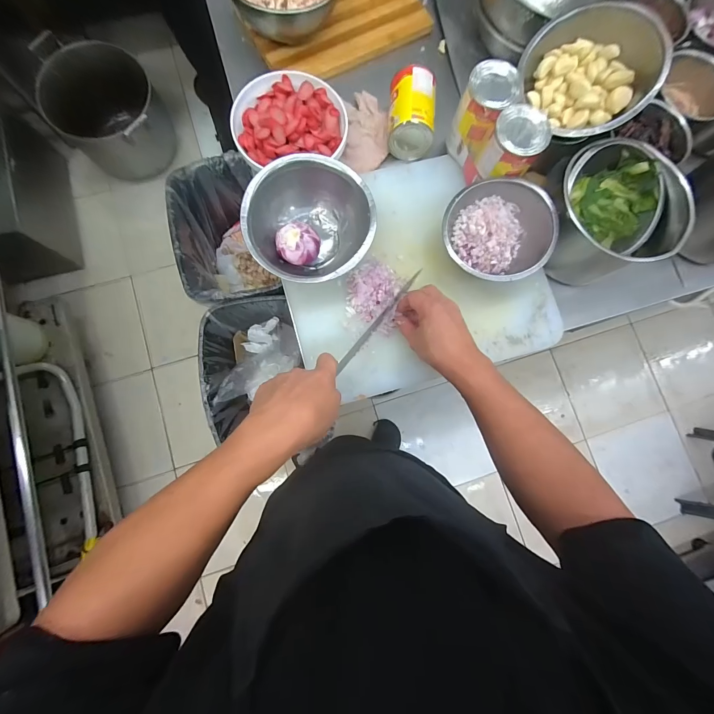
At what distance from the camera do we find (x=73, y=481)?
97.1cm

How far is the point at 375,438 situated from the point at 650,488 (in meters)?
1.205

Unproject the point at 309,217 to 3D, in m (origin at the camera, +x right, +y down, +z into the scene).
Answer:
(-0.072, -0.212, 0.490)

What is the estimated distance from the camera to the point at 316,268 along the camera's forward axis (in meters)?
0.482

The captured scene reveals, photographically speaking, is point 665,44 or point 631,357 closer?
point 665,44

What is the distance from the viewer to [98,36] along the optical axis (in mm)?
1337

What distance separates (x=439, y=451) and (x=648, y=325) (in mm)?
1079

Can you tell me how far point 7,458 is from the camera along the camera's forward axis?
0.751 metres

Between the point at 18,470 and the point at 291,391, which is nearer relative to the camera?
the point at 291,391

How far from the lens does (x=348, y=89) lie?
554mm

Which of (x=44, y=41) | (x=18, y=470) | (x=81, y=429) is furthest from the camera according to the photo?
(x=44, y=41)

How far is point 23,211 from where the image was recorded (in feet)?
3.396

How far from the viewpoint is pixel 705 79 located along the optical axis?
0.513m

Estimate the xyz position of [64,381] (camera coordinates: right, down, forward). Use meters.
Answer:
(-0.922, 0.077, 1.015)

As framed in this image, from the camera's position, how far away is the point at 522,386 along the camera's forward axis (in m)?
1.391

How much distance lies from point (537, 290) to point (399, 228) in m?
0.228

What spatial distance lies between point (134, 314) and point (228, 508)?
137.4 centimetres

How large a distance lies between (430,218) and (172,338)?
1132 millimetres

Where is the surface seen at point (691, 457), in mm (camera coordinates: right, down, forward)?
(1438, 431, 1386)

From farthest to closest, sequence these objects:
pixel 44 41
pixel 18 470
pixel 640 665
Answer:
pixel 44 41
pixel 18 470
pixel 640 665

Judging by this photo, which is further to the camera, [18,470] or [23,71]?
[23,71]

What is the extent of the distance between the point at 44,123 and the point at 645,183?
190.4cm

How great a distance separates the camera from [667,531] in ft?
4.465
